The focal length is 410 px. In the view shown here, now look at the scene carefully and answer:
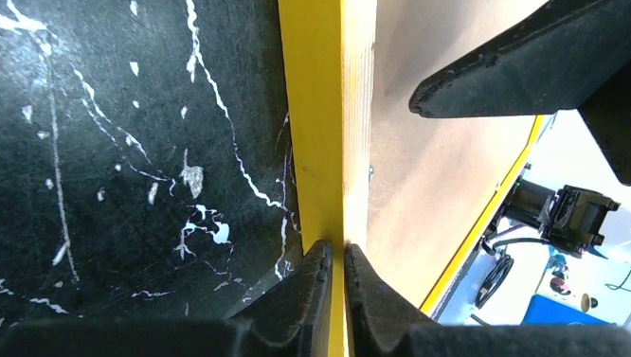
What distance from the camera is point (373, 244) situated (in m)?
0.20

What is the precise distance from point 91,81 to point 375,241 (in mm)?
154

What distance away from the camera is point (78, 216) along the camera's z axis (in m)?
0.08

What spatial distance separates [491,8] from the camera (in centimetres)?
20.1

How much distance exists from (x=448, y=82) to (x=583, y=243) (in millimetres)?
491

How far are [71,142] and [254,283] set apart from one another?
0.263 feet

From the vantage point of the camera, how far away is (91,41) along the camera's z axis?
72 millimetres

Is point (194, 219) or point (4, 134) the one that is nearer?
point (4, 134)

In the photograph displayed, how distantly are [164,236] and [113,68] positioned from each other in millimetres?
41

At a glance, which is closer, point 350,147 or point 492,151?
point 350,147

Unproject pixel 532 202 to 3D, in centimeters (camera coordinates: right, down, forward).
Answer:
(30.8, 3.3, 55.7)

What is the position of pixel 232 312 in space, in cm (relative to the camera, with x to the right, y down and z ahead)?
(-2.7, 4.4, 13.6)

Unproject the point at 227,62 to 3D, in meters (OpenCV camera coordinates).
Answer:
(-0.020, -0.027, 0.097)

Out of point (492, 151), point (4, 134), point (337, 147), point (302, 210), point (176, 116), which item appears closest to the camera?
point (4, 134)

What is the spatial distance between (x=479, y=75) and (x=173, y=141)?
9.3cm

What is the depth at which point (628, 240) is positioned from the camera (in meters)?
0.46

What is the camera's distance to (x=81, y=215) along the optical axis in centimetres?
8.2

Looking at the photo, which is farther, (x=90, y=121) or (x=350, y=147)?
(x=350, y=147)

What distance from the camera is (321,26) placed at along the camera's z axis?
0.321 feet

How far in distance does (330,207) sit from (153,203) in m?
0.06

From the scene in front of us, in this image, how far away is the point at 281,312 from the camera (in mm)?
81

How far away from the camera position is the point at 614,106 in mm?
145

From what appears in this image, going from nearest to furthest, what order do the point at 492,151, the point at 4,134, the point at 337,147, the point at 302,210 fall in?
the point at 4,134 → the point at 337,147 → the point at 302,210 → the point at 492,151
